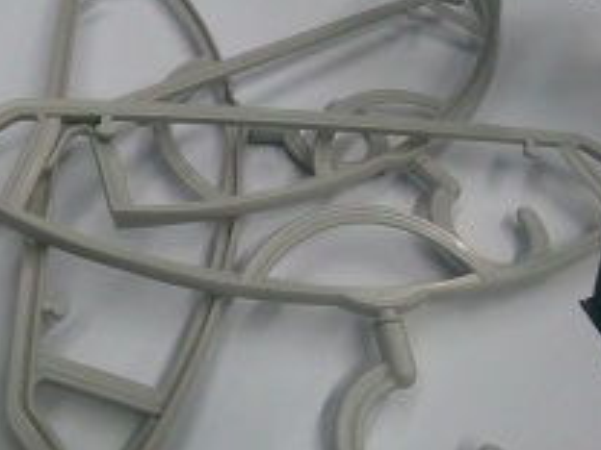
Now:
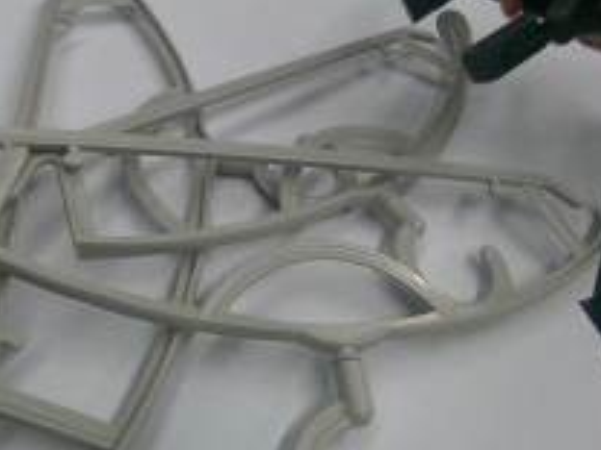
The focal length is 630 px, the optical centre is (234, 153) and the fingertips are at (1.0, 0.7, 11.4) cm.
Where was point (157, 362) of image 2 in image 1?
[199, 327]
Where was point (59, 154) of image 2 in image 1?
[91, 124]
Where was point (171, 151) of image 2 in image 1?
[203, 119]
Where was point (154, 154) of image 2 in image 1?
[185, 122]
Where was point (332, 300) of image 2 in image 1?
[370, 264]
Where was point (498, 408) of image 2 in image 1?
[541, 368]
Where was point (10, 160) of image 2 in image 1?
[43, 131]
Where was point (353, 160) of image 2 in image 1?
[385, 123]
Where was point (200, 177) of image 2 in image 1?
[232, 144]
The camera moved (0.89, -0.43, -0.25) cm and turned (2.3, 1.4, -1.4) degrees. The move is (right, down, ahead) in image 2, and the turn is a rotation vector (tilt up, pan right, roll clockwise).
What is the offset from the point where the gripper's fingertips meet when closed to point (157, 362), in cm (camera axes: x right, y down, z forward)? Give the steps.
Same point in image 1: (199, 327)
Lens distortion: small
Corrected for the turn = (199, 327) rotated by (-2.3, -1.4, 1.4) degrees = (178, 354)
Shift in x = 178 - 157 = 21 px
Pixels from centre = 178 - 234 = -56 px
Depth = (focal length * move right - pixels from centre * move ahead) / shift = (630 * 0.89 - (-56) * (-0.25)) / 21 = (560.7 - 14) / 21 = 546.7 / 21 = 26.0 cm
Right of the camera = (x - centre x) * depth / focal length = (157 - 234) * 26.0 / 630 = -3.2 cm
Down from the camera = (y - centre y) * depth / focal length = (362 - 153) * 26.0 / 630 = 8.6 cm
Offset = (right, down, depth) - fingertips = (-3.2, 8.6, 26.0) - (1.0, 0.7, 11.4) = (-4.2, 7.9, 14.6) cm
Is that point where the fingertips would close? no
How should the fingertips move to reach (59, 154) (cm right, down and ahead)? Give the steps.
Same point in image 1: (91, 124)
Lens distortion: small
Corrected for the turn = (91, 124) rotated by (-2.3, -1.4, 1.4) degrees = (75, 146)
Shift in x = 75 - 59 = 16 px
Pixels from centre = 75 - 234 = -159 px
Depth = (focal length * move right - pixels from centre * move ahead) / shift = (630 * 0.89 - (-159) * (-0.25)) / 16 = (560.7 - 39.75) / 16 = 520.95 / 16 = 32.6 cm
Right of the camera = (x - centre x) * depth / focal length = (59 - 234) * 32.6 / 630 = -9.1 cm
Down from the camera = (y - centre y) * depth / focal length = (154 - 153) * 32.6 / 630 = 0.1 cm
Offset = (right, down, depth) - fingertips = (-9.1, 0.1, 32.6) - (1.0, 0.7, 11.4) = (-10.1, -0.6, 21.2) cm
Is that point where the fingertips would close? no
